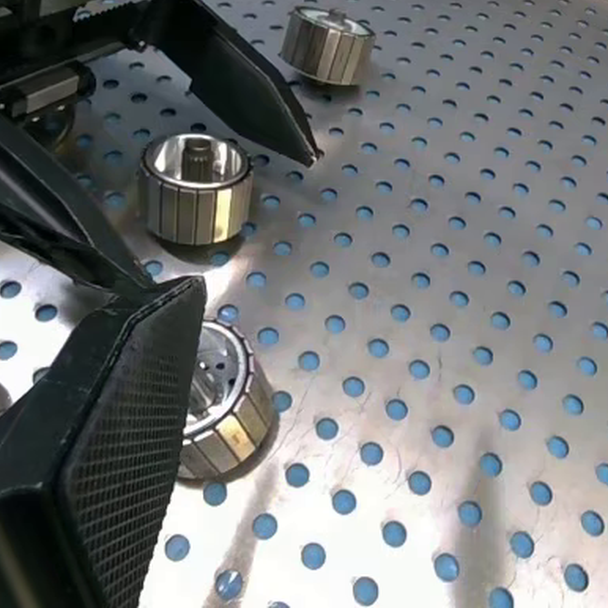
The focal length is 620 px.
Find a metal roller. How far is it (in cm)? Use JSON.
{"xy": [196, 185], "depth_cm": 19.0}
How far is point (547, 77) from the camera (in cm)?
29.7
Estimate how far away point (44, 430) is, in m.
0.061
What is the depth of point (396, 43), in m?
0.299
